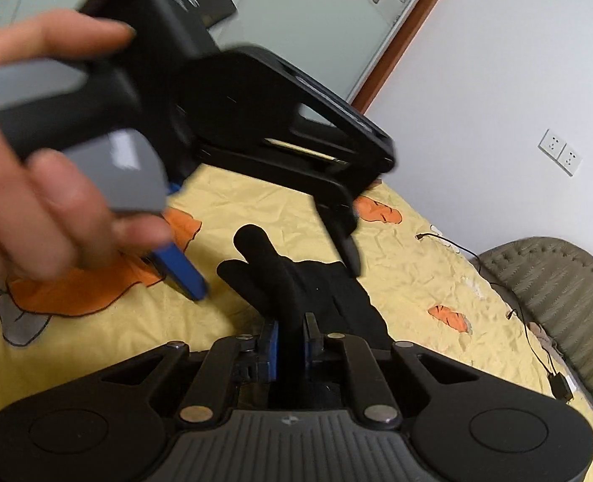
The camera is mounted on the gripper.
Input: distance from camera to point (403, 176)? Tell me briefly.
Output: The estimated depth of point (403, 176) from the camera is 121.1cm.
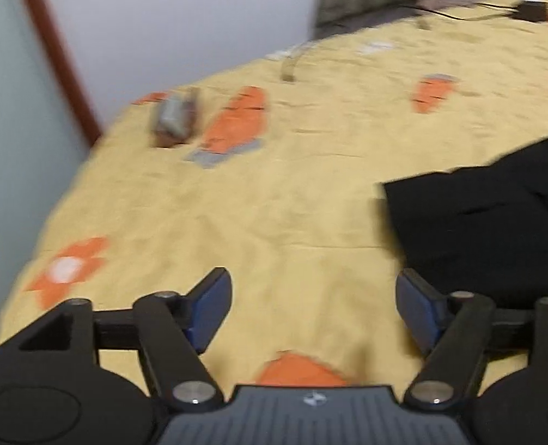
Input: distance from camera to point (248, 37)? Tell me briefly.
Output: The estimated depth of point (248, 37) from the camera is 109.8cm.
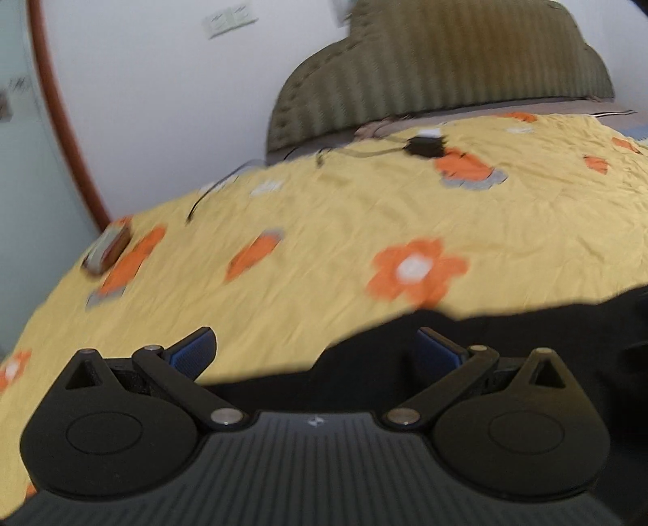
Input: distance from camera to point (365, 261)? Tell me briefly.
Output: The estimated depth of point (365, 261) from the camera is 30.2cm.
